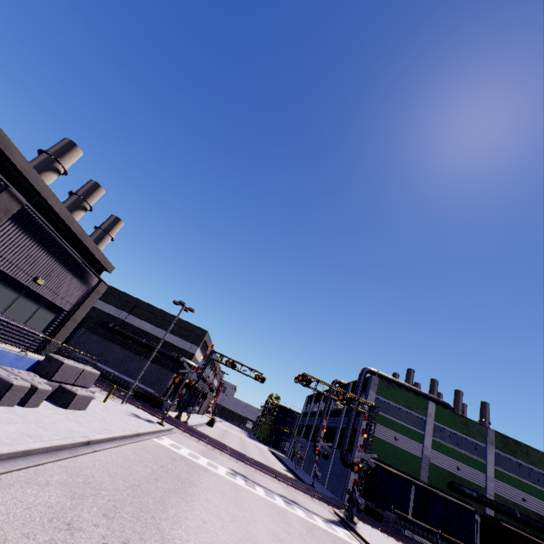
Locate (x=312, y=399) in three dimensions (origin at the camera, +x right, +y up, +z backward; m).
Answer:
(9.76, -30.72, -65.75)

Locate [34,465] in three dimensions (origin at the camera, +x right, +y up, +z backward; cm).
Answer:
(-637, -519, -730)

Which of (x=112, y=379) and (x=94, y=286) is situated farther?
(x=112, y=379)

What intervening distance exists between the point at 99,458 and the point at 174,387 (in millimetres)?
26099

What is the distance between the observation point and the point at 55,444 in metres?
8.54

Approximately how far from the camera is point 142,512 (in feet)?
25.2

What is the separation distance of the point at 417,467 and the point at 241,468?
24.1 m

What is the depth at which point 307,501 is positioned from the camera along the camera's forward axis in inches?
874

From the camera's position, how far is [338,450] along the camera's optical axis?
1501 inches

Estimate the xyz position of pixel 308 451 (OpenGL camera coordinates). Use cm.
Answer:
(703, -3416, -5169)

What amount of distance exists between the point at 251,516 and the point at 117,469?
624cm

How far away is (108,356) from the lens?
3097cm

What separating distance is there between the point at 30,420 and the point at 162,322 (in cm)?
2947

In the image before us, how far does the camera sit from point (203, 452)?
70.0 ft

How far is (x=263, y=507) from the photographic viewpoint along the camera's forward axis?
47.0 feet

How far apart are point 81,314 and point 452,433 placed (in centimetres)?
4411

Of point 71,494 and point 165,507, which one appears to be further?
point 165,507

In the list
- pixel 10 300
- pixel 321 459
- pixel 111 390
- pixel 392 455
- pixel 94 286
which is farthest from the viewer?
pixel 321 459

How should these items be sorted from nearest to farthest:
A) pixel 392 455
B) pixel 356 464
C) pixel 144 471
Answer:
pixel 144 471 < pixel 356 464 < pixel 392 455

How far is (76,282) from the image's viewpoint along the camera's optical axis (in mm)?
15531

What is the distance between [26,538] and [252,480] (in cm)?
1858

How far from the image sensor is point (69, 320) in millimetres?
15859
